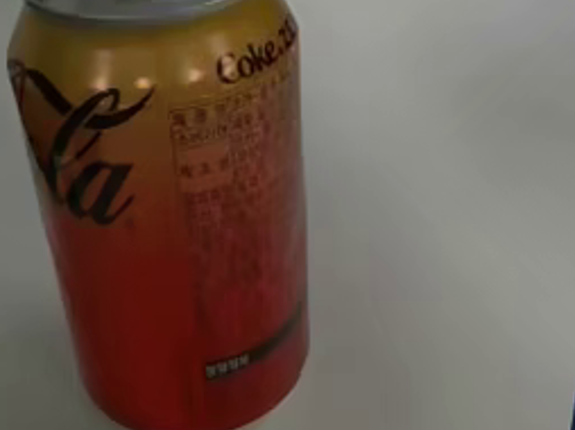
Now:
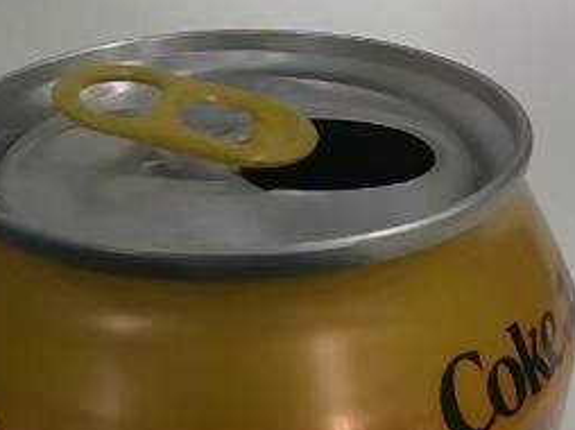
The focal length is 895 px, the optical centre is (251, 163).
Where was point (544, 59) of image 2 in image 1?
[518, 71]
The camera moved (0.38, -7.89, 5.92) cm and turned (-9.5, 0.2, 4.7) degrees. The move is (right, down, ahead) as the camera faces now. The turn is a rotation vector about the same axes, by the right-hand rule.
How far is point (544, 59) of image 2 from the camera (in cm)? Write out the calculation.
Same point in image 1: (518, 71)
Lens distortion: small
Corrected for the turn = (518, 71) rotated by (9.5, -0.2, -4.7) degrees = (509, -105)
Disparity in y = -105 - 59 = -164 px
Pixels from centre = -105 - 163 = -268 px
Depth = (focal length * move down - pixels from centre * move ahead) / disparity = (895 * (-7.89) - (-268) * 5.92) / (-164) = (-7061.55 - (-1586.56)) / (-164) = -5474.99 / (-164) = 33.4 cm
